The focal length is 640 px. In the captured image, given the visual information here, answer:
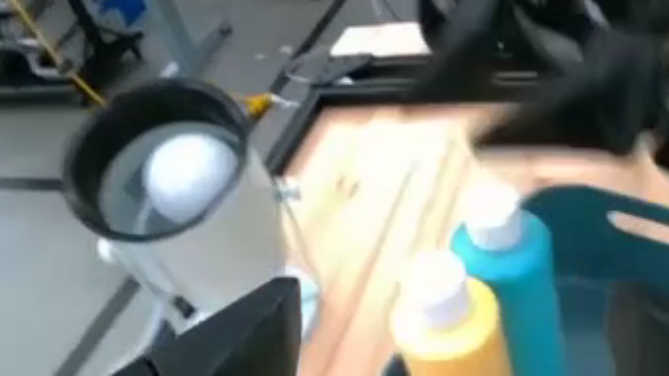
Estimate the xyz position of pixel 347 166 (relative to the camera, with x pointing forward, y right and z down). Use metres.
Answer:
(0.631, 0.014, -0.021)

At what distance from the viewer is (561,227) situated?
0.405 metres

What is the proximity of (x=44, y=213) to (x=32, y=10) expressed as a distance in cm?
88.0

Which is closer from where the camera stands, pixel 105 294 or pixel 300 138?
pixel 300 138

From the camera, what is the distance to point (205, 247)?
0.371m

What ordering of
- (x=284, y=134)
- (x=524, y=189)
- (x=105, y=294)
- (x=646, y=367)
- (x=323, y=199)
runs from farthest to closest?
(x=105, y=294) → (x=284, y=134) → (x=323, y=199) → (x=524, y=189) → (x=646, y=367)

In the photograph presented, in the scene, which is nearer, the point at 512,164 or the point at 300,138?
the point at 512,164

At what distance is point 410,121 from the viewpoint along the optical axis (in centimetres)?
65.9

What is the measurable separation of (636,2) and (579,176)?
0.278 m

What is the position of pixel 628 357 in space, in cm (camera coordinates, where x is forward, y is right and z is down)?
(9.3, 4.5, 2.6)

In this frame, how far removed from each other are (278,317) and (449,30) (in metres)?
0.229

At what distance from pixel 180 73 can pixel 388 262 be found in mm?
2584

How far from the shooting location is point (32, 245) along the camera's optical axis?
227.4 centimetres

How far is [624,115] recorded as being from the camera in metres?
0.254

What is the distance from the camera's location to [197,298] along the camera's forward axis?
431 mm

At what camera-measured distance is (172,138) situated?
0.410 meters

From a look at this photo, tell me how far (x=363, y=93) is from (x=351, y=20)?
7.547ft

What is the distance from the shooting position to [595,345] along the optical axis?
1.306ft

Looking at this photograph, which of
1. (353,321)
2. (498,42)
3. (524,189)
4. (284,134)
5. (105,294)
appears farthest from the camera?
(105,294)

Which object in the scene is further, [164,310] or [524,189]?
[524,189]

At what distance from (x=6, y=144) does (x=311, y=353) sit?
9.278 feet

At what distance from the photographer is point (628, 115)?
0.253 metres

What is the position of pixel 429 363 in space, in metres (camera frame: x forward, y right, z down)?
(0.271, 0.042, 0.076)
